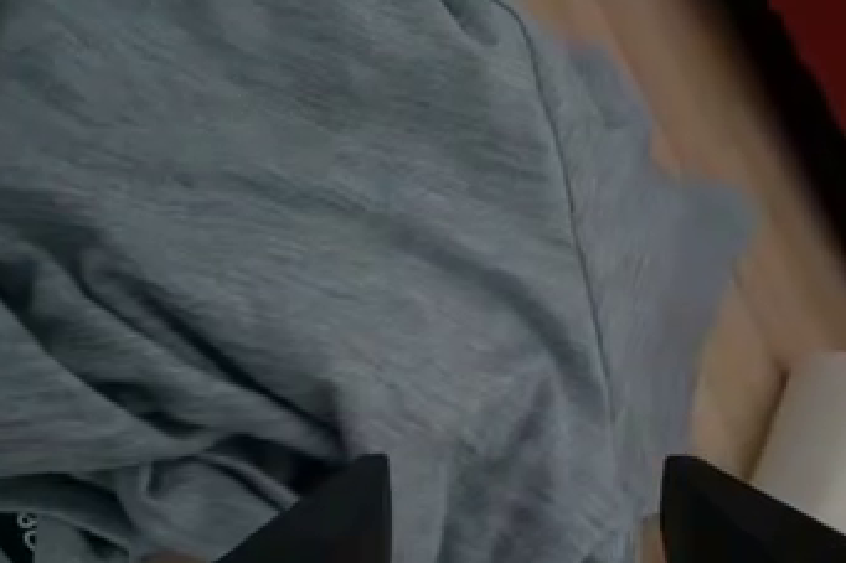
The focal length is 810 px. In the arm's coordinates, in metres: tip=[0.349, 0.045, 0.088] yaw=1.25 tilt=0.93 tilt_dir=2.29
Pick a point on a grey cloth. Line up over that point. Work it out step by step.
Grey cloth: pixel (192, 219)
Where the gripper would land: (308, 550)
Offset right in the image ≈ -0.033 m
Offset up in the image ≈ 0.062 m
Image right, in the arm's axes = (cos(yaw), sin(yaw)) = (cos(1.25), sin(1.25)) = (0.315, 0.949)
Image up, in the arm's axes = (-sin(yaw), cos(yaw)) = (-0.949, 0.315)
Move = offset right × image right + offset up × image up = -0.033 × (0.315, 0.949) + 0.062 × (-0.949, 0.315) = (-0.069, -0.012) m
Target = tip + move = (0.349, 0.045) + (-0.069, -0.012) = (0.280, 0.033) m
Length of the move = √((-0.069)² + (-0.012)²) = 0.070 m
Lined up already (within 0.02 m)? 0.070 ≥ 0.02, so no
